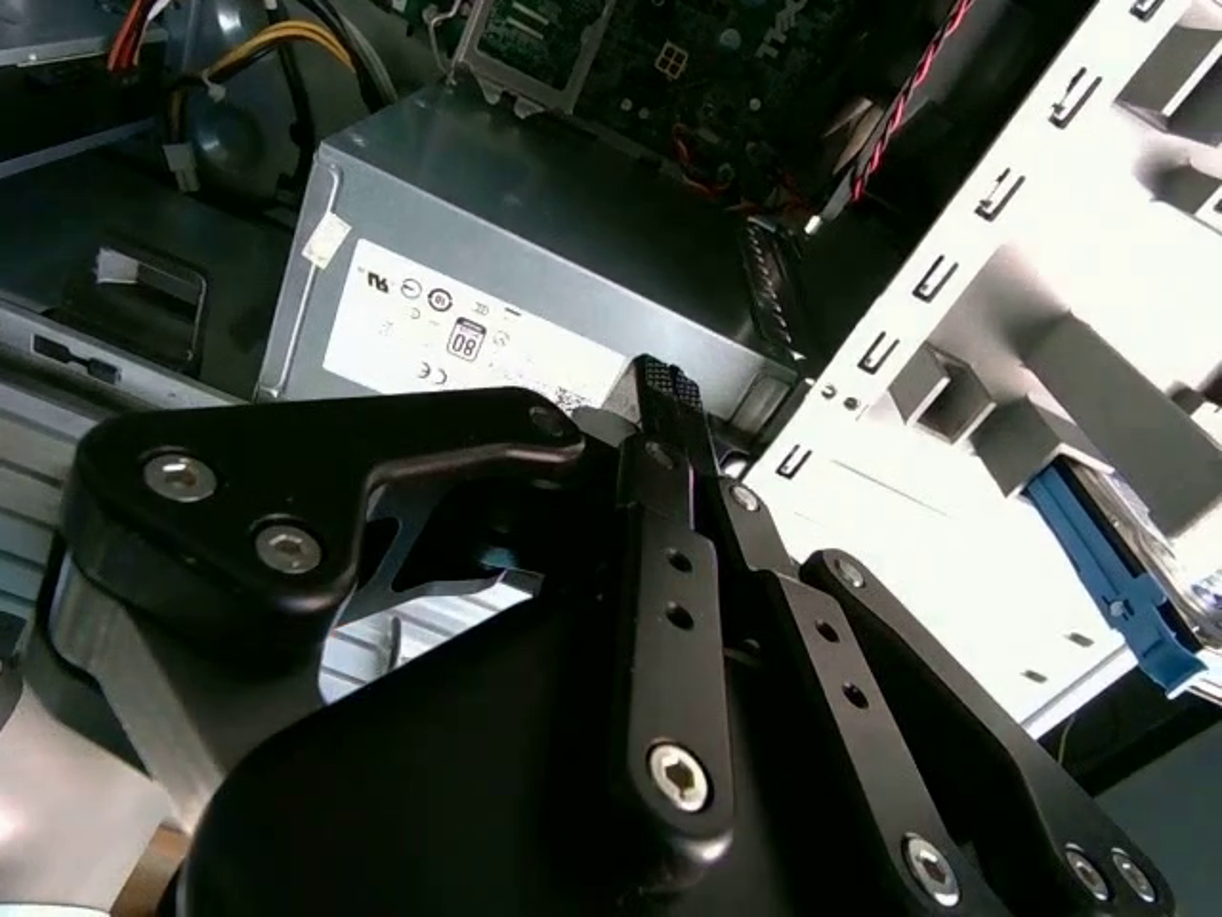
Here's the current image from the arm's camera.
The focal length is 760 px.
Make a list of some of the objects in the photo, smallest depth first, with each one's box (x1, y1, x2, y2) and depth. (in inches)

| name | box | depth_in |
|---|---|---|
| red black twisted cable | [852, 0, 974, 203] | 6.8 |
| metal power supply unit | [260, 88, 798, 437] | 7.7 |
| yellow black cable | [168, 19, 355, 143] | 10.0 |
| green circuit board | [477, 0, 869, 199] | 11.6 |

